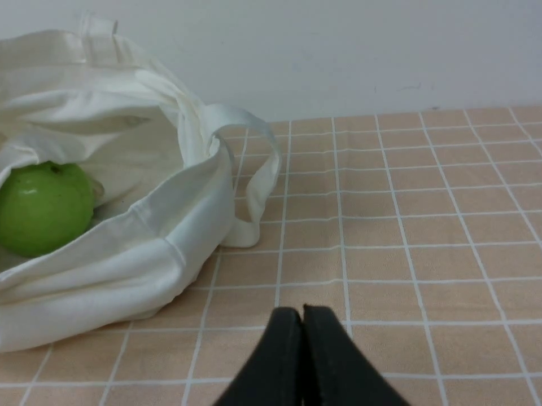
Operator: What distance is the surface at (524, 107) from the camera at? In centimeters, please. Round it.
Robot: 56 cm
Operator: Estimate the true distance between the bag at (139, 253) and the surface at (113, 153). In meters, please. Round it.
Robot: 0.16 m
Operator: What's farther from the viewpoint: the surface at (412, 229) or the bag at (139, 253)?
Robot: the surface at (412, 229)
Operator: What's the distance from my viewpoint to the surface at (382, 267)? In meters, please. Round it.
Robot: 0.37 m
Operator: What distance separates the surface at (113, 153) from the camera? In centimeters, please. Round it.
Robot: 43 cm
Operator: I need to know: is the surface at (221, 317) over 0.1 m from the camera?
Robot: yes
